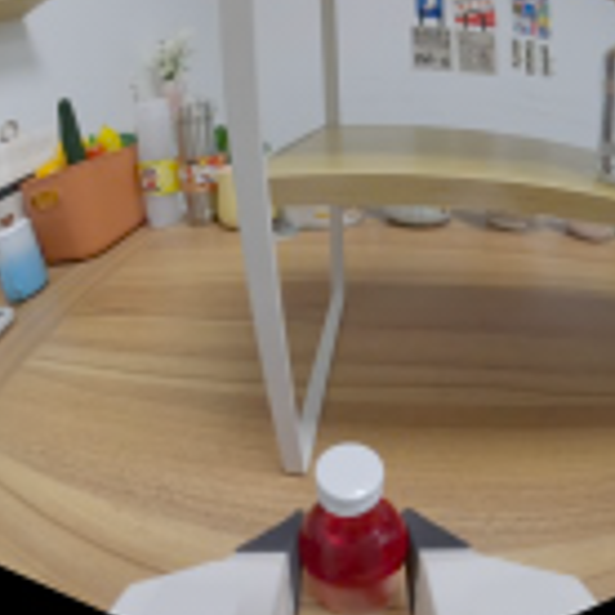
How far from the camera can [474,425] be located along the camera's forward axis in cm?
21.9

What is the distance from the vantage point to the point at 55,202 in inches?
18.69

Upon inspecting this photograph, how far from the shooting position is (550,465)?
0.181 m

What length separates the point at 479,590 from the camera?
0.214ft

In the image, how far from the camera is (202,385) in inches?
10.83

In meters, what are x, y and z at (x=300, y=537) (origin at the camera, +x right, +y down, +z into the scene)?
(-0.004, 0.074, 0.111)

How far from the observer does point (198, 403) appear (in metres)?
0.259

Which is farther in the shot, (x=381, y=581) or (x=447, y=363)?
(x=447, y=363)

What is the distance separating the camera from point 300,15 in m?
1.484

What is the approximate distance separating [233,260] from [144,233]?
0.783 feet

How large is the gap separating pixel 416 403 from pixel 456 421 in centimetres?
3.0

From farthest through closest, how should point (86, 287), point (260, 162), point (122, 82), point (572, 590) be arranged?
point (122, 82) → point (86, 287) → point (260, 162) → point (572, 590)

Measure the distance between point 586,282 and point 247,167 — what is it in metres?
0.416

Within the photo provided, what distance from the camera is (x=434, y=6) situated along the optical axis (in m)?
1.339

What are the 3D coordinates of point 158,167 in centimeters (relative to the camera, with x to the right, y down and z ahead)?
(-23.9, -22.3, 55.8)

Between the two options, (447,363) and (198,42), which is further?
(198,42)

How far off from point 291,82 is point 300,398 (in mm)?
1841

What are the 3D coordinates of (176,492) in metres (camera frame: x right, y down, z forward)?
(-0.077, 0.104, 0.196)

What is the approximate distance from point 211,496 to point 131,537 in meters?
0.054

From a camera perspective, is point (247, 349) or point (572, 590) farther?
point (247, 349)

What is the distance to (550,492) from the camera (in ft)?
0.545

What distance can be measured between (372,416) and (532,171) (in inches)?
6.78

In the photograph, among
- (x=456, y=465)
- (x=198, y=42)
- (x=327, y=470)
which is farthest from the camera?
(x=198, y=42)
